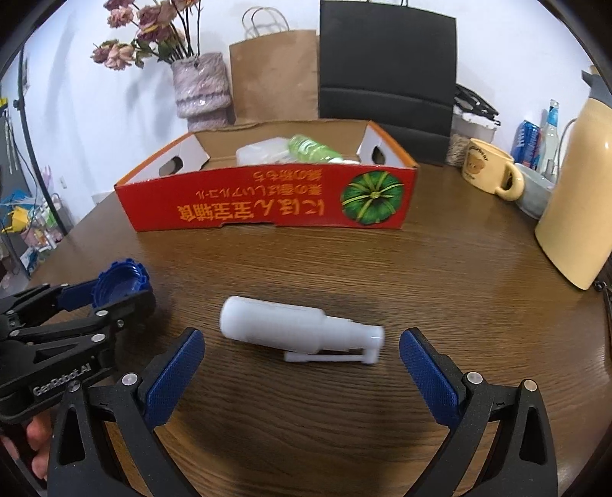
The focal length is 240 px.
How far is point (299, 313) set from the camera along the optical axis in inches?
5.14

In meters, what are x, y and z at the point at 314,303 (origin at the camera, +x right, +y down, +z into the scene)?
(0.008, 0.032, 0.167)

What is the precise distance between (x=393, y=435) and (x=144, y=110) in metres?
0.884

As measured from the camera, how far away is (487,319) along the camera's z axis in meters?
0.142

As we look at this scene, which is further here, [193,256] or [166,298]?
[193,256]

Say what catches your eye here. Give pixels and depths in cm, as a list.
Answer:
- wooden table [421, 275]: 18.1 cm
- black bag [386, 65]: 28.0 cm
- white spray bottle [295, 331]: 12.5 cm
- brown paper bag [274, 75]: 36.5 cm

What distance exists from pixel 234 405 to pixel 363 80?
467mm

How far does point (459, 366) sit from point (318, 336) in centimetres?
10.2

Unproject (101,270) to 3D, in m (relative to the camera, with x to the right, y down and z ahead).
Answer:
(-0.235, 0.012, 0.199)

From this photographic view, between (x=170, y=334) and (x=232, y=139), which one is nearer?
(x=170, y=334)

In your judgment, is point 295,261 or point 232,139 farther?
point 232,139

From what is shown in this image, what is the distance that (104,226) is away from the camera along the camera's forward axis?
26.8 centimetres

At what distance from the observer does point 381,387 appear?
0.119 meters

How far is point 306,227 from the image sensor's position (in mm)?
232

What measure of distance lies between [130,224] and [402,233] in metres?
0.345

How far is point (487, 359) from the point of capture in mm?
119

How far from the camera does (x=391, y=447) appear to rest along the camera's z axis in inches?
3.58

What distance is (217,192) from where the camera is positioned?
0.203 metres
